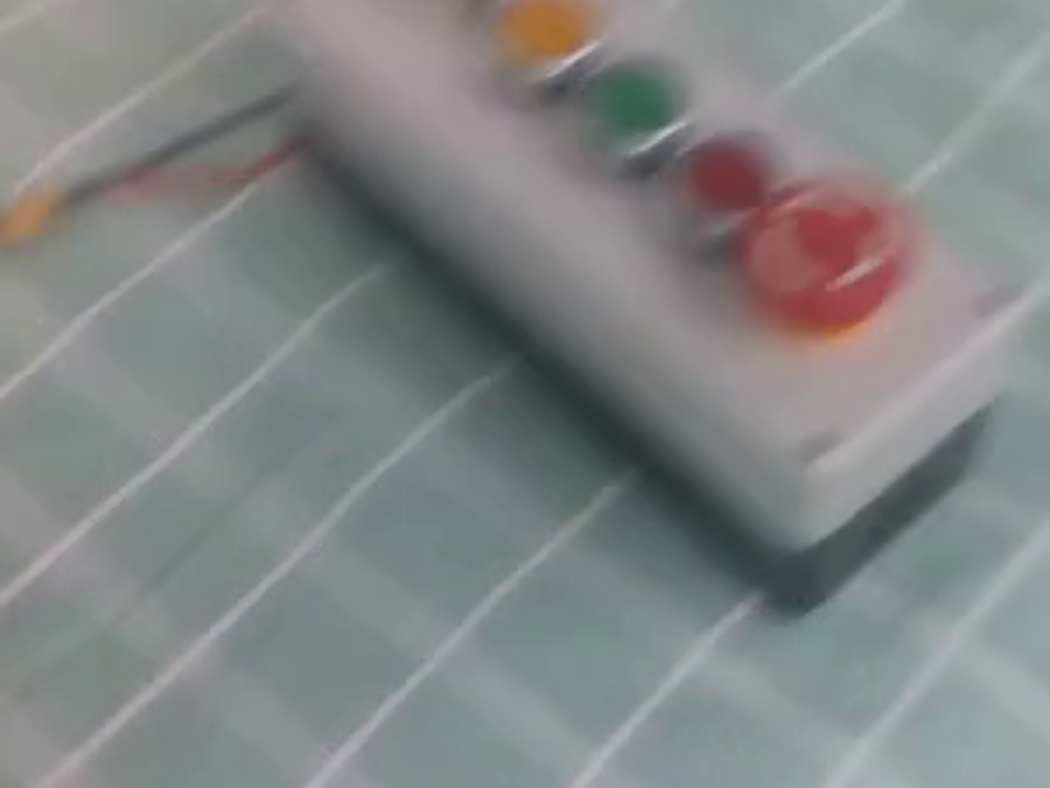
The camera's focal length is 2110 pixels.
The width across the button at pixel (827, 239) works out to 0.04 meters.
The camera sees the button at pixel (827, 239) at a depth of 0.47 meters.
